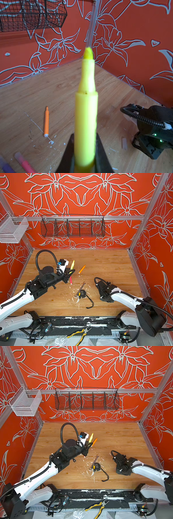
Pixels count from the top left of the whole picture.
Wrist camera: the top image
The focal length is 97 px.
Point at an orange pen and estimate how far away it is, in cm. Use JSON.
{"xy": [46, 121], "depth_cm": 37.8}
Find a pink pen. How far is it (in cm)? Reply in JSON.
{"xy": [25, 163], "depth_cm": 28.4}
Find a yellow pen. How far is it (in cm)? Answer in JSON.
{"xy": [86, 112], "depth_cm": 5.8}
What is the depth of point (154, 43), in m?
0.538
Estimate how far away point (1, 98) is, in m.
0.436
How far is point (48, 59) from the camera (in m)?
0.633
